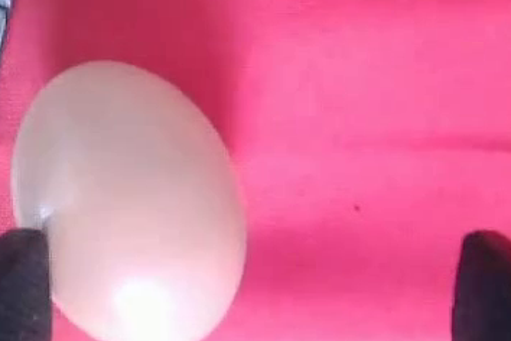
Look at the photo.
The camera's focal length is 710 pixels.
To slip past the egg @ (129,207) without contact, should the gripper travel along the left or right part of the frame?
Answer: Right.
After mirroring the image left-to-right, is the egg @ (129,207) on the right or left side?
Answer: Right.
